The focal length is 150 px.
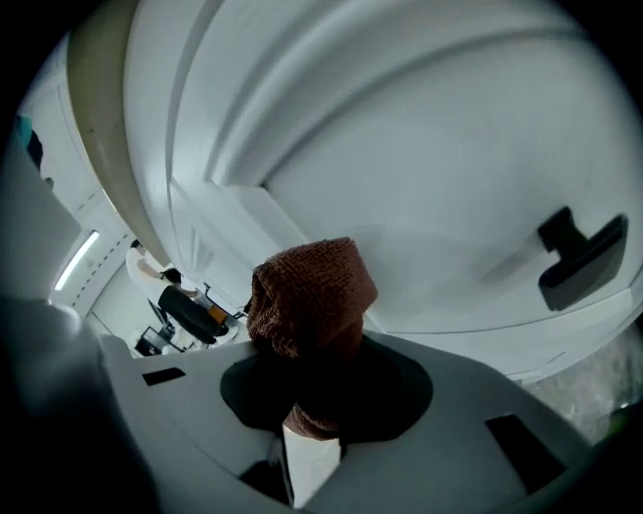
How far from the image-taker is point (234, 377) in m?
0.046

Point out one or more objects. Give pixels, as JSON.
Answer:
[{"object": "white sink cabinet door", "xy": [422, 192]}, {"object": "brown cloth", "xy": [312, 297]}]

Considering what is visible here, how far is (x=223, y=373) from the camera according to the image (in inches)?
1.78
